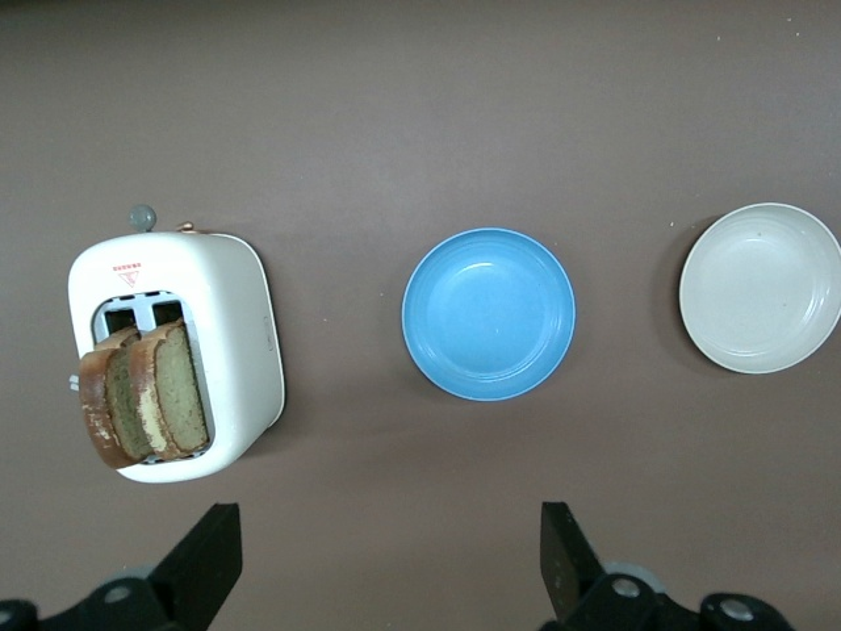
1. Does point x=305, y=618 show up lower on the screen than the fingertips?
Yes.
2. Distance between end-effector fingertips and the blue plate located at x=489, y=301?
I estimate 45.0 cm.
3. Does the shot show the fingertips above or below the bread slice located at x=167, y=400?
The fingertips appear below the bread slice located at x=167, y=400 in the shot.
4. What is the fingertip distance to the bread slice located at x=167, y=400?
That's about 30.1 cm.
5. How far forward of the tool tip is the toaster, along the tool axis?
About 27.5 cm.
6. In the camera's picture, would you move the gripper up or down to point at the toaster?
In the picture, up.
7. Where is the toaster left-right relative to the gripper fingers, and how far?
Best guess: 22.7 cm to the left.
